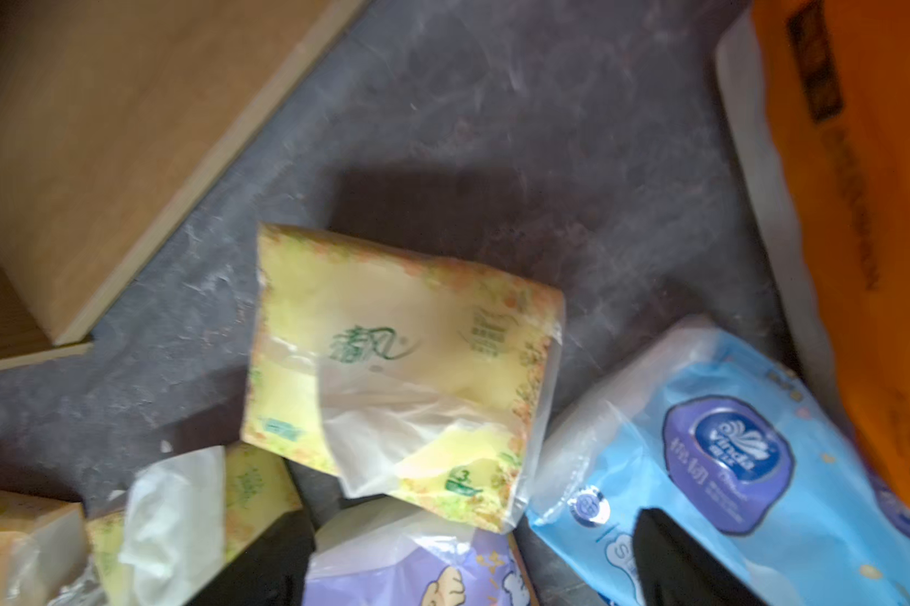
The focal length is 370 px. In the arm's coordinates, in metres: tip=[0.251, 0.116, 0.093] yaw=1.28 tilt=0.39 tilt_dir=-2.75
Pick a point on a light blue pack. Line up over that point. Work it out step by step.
Light blue pack: pixel (702, 435)
Going straight down, the gripper lands at: (497, 456)
Error right in the picture ≈ 0.071 m
Error up in the picture ≈ 0.007 m
Picture right, in the arm's axes = (cos(yaw), sin(yaw)) = (cos(1.28), sin(1.28)) = (0.287, 0.958)
Picture up, in the arm's axes = (-sin(yaw), cos(yaw)) = (-0.958, 0.287)
Move = error right · picture right + error up · picture up = 0.071 · (0.287, 0.958) + 0.007 · (-0.958, 0.287) = (0.014, 0.070) m
Goal = tip + move = (0.251, 0.116) + (0.014, 0.070) = (0.265, 0.186) m
Length of the move = √(0.014² + 0.070²) = 0.071 m
Lined up already (within 0.02 m)? 0.071 ≥ 0.02, so no
